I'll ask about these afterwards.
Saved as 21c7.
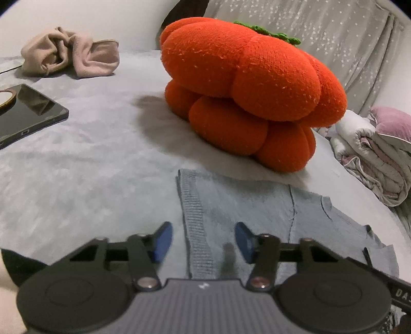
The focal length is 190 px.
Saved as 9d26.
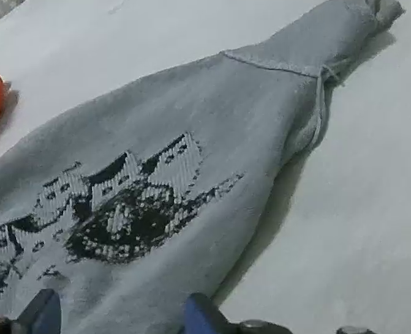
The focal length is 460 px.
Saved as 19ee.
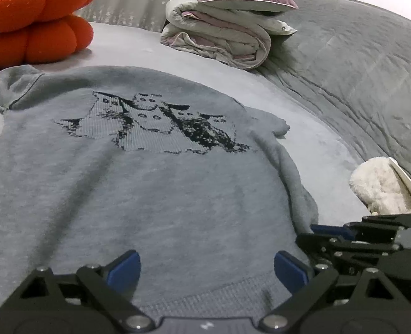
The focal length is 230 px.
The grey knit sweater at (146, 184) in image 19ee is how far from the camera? Around 20.5 centimeters.
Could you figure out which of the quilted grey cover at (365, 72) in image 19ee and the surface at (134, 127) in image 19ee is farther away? The quilted grey cover at (365, 72) in image 19ee.
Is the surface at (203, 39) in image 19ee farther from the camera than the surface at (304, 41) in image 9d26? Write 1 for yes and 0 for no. 1
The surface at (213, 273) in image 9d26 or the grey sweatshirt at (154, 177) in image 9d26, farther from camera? The grey sweatshirt at (154, 177) in image 9d26.
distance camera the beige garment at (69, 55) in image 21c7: Around 33.4 centimeters.
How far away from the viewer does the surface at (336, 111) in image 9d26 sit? Around 27.9 centimeters.
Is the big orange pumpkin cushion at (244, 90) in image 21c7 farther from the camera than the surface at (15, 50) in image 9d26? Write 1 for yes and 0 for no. 0
